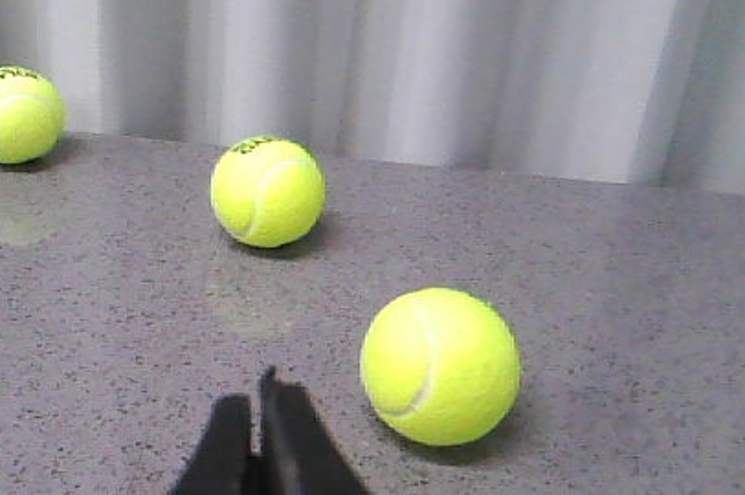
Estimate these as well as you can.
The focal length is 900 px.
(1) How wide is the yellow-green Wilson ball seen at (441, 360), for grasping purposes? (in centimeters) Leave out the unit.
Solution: 6.6
